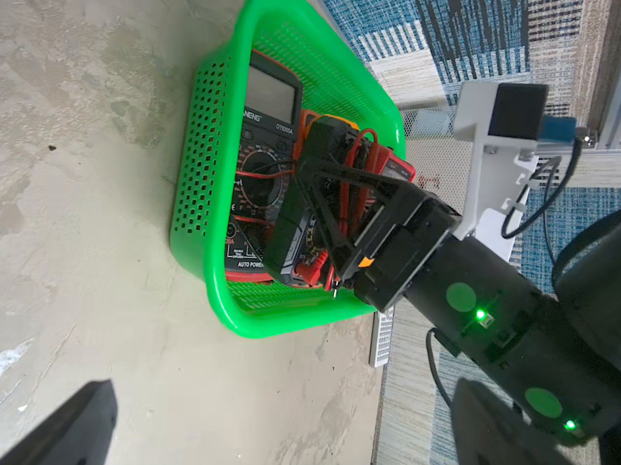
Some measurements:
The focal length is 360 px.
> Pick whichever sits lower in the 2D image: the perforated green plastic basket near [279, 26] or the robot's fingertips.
the robot's fingertips
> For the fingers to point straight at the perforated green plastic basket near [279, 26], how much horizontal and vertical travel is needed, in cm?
left 0.5 cm, up 7.2 cm
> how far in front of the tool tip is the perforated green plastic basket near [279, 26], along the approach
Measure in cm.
about 27.6 cm
